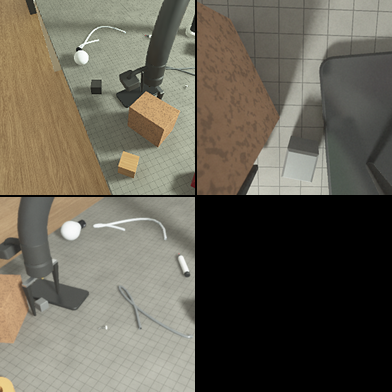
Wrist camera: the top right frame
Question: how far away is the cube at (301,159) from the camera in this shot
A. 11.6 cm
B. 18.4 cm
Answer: A

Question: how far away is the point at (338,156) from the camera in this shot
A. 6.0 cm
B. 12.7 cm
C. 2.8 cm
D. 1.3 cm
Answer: B

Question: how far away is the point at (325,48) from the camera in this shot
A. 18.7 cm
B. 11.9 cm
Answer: B

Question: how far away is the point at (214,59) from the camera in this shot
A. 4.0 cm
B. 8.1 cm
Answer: B

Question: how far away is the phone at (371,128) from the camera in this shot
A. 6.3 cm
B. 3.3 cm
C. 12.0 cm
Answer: C

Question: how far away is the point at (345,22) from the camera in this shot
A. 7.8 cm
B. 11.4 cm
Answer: B

